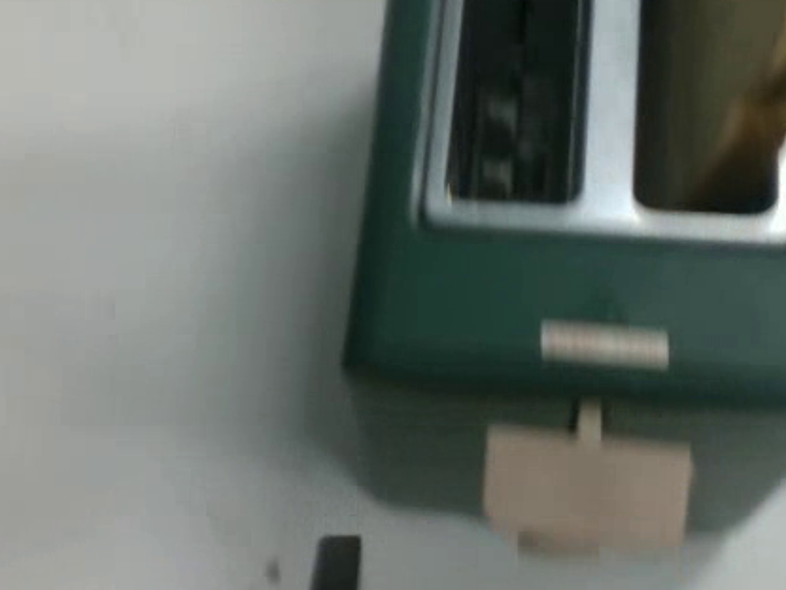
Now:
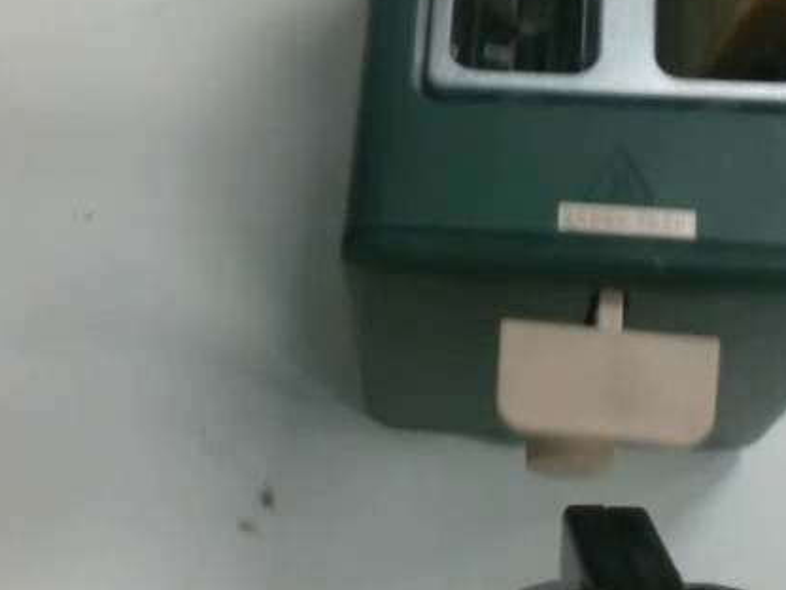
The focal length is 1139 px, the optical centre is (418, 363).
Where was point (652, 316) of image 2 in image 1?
[630, 424]
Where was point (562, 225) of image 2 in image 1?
[544, 352]
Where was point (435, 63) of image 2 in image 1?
[431, 202]
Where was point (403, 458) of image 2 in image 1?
[402, 539]
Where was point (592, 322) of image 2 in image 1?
[573, 430]
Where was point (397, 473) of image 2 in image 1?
[397, 553]
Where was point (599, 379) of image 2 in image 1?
[579, 488]
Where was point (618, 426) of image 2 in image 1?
[596, 533]
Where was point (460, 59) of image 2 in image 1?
[456, 191]
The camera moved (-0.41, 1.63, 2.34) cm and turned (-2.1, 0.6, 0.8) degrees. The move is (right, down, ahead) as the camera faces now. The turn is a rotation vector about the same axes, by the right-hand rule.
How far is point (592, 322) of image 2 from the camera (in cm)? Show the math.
Same point in image 1: (573, 430)
Lens distortion: small
With the camera's turn undone = (573, 430) rotated by (2.1, -0.6, -0.8) degrees = (561, 386)
Disparity in y = 386 - 322 = 64 px
Pixels from centre = 386 - 363 = 23 px
Depth = (focal length · move down - pixels from centre · move ahead) / disparity = (1139 · 1.63 - 23 · 2.34) / 64 = (1856.57 - 53.82) / 64 = 1802.75 / 64 = 28.2 cm
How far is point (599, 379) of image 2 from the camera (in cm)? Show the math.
Same point in image 1: (579, 488)
Lens distortion: small
With the camera's turn undone = (579, 488) rotated by (2.1, -0.6, -0.8) degrees = (568, 444)
Disparity in y = 444 - 379 = 65 px
Pixels from centre = 444 - 363 = 81 px
Depth = (focal length · move down - pixels from centre · move ahead) / disparity = (1139 · 1.63 - 81 · 2.34) / 65 = (1856.57 - 189.54) / 65 = 1667.03 / 65 = 25.6 cm
